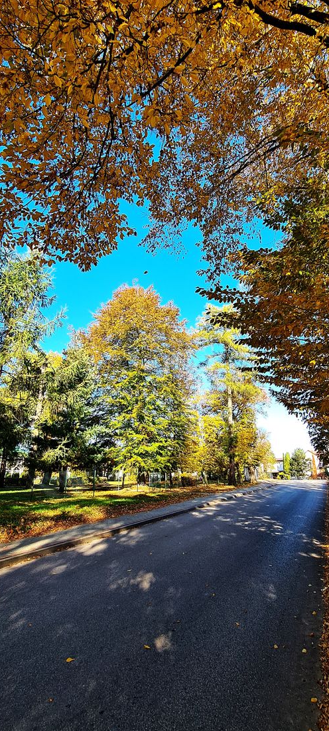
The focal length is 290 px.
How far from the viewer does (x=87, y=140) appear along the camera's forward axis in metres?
3.33

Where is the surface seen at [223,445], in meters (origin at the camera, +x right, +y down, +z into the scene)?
(4.67, 6.29, 22.96)

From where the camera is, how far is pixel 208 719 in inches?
95.1

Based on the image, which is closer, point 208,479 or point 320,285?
point 320,285

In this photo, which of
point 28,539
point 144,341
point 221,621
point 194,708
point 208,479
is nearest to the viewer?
point 194,708

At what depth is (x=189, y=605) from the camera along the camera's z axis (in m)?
4.22

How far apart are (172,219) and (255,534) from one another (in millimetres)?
8423

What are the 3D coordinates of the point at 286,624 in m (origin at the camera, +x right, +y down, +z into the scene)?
(1.60, 3.41, 3.90)

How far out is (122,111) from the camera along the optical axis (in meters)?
2.97

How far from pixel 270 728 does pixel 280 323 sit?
12.7 feet

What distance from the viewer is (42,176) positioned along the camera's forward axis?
315cm

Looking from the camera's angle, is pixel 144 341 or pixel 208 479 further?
pixel 208 479

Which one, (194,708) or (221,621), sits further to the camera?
(221,621)

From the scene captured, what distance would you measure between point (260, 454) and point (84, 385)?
17.4 metres

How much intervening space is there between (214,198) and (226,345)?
19384mm

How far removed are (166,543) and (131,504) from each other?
275 inches

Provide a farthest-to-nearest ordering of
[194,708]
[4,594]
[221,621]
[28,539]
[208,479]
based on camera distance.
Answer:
[208,479], [28,539], [4,594], [221,621], [194,708]

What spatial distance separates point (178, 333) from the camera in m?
19.0

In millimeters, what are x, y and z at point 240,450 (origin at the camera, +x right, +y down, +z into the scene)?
(5758, 6405, 22130)

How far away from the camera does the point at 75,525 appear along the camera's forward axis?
9745 mm

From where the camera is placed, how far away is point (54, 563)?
6.16m

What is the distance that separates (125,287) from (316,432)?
14.6 metres

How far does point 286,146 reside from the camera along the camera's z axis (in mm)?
3470
